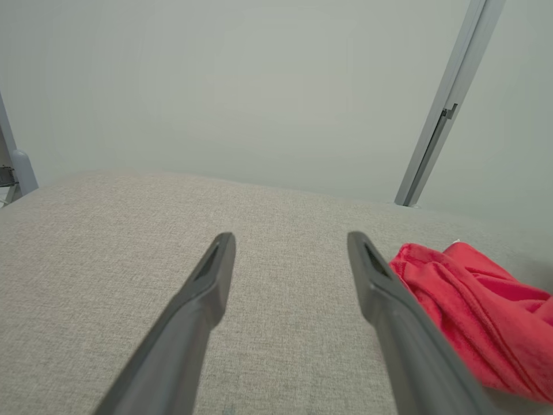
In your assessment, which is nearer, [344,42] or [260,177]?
[344,42]

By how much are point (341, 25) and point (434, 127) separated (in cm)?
30.5

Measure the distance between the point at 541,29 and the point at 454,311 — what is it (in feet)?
2.248

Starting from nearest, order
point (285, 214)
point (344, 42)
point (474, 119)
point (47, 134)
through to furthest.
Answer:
1. point (285, 214)
2. point (344, 42)
3. point (474, 119)
4. point (47, 134)

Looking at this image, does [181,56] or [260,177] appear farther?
[260,177]

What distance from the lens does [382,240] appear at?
312 mm

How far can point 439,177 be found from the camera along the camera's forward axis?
678 mm

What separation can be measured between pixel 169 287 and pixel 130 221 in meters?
0.114

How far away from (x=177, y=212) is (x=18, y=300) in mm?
150

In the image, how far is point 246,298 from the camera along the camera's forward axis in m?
0.221

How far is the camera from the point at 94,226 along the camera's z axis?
0.291 metres

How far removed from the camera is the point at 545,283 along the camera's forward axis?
10.96 inches

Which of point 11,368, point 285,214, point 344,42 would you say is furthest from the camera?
point 344,42

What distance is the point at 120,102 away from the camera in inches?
24.38

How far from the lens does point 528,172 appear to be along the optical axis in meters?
0.651

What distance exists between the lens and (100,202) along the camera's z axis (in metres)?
0.334

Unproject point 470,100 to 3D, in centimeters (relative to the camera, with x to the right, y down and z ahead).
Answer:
(42.7, -23.6, 58.2)

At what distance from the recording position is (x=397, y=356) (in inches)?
2.42

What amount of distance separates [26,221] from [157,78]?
0.406m

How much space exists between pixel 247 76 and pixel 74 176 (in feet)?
1.185

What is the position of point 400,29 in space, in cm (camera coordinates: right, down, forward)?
(24.1, -34.7, 52.3)

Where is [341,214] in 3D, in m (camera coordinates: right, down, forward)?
(0.084, 0.010, 0.363)

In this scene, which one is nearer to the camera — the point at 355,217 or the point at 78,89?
the point at 355,217
